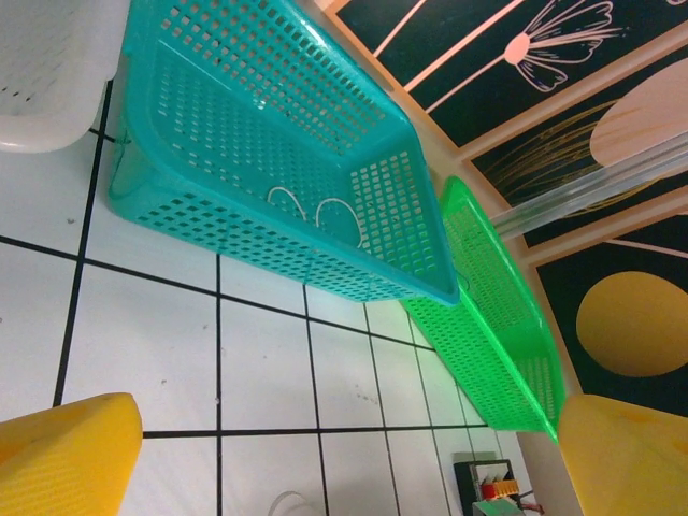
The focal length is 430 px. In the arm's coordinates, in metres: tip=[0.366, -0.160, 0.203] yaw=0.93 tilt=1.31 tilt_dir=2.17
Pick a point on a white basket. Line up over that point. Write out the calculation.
White basket: at (60, 45)
Going straight down, the gripper lands at: (8, 509)
Offset right in the picture ≈ -0.089 m, ignoring height (the point only appears right of the landing spot because of the viewpoint)
Offset up in the picture ≈ 0.163 m
Picture right, in the arm's axes = (cos(yaw), sin(yaw)) = (cos(0.93), sin(0.93)) = (0.598, 0.802)
Picture up, in the arm's axes = (-sin(yaw), cos(yaw)) = (-0.802, 0.598)
Move = offset right × picture right + offset up × picture up = -0.089 × (0.598, 0.802) + 0.163 × (-0.802, 0.598) = (-0.184, 0.026) m
New position = tip + move = (0.366, -0.160) + (-0.184, 0.026) = (0.182, -0.134) m
Distance to move = √((-0.184)² + 0.026²) = 0.186 m
Lined up already (within 0.02 m)? 0.186 ≥ 0.02, so no
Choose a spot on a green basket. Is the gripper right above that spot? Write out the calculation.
Green basket: at (492, 339)
Going straight down, the gripper lands at: (8, 509)
Offset right in the picture ≈ 0.377 m
Offset up in the picture ≈ 0.212 m
Picture right, in the arm's axes = (cos(yaw), sin(yaw)) = (cos(0.93), sin(0.93)) = (0.598, 0.802)
Picture up, in the arm's axes = (-sin(yaw), cos(yaw)) = (-0.802, 0.598)
Move = offset right × picture right + offset up × picture up = 0.377 × (0.598, 0.802) + 0.212 × (-0.802, 0.598) = (0.055, 0.429) m
New position = tip + move = (0.366, -0.160) + (0.055, 0.429) = (0.421, 0.269) m
Distance to move = √(0.055² + 0.429²) = 0.433 m
Lined up (within 0.02 m)? 0.433 ≥ 0.02, so no
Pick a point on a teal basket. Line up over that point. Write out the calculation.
Teal basket: at (266, 155)
Going straight down, the gripper lands at: (8, 509)
Offset right in the picture ≈ 0.087 m
Offset up in the picture ≈ 0.334 m
Picture right, in the arm's axes = (cos(yaw), sin(yaw)) = (cos(0.93), sin(0.93)) = (0.598, 0.802)
Picture up, in the arm's axes = (-sin(yaw), cos(yaw)) = (-0.802, 0.598)
Move = offset right × picture right + offset up × picture up = 0.087 × (0.598, 0.802) + 0.334 × (-0.802, 0.598) = (-0.216, 0.270) m
New position = tip + move = (0.366, -0.160) + (-0.216, 0.270) = (0.150, 0.110) m
Distance to move = √((-0.216)² + 0.270²) = 0.346 m
Lined up already (within 0.02 m)? 0.346 ≥ 0.02, so no
